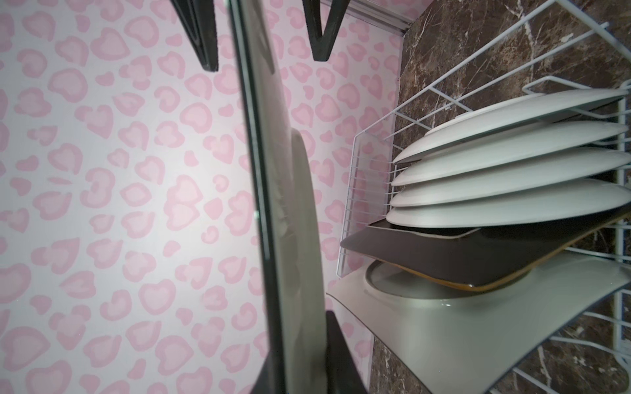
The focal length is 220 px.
(1) Can you estimate how far the dark brown plate at pixel (444, 259) is from the spot at pixel (183, 315)?
Solution: 21.2 inches.
(2) Can you estimate how far the spot at pixel (103, 25) is from the spot at pixel (331, 354)?
Solution: 30.5 inches.
(3) Can you estimate how far the spot at pixel (566, 273) is from the spot at pixel (299, 319)?
Solution: 9.4 inches.
(4) Can you estimate how far the spot at pixel (422, 301) is from the spot at pixel (483, 338)?
Solution: 1.8 inches.
(5) Assess if the spot at pixel (483, 338) is at a larger distance from the camera than the spot at pixel (566, 273). Yes or no?
Solution: No.
(6) Between the spot at pixel (422, 301) and the dark brown plate at pixel (444, 259), which is nearer the lens?
Solution: The dark brown plate at pixel (444, 259).
(7) depth from camera for the spot at pixel (183, 315)
Solution: 19.3 inches.
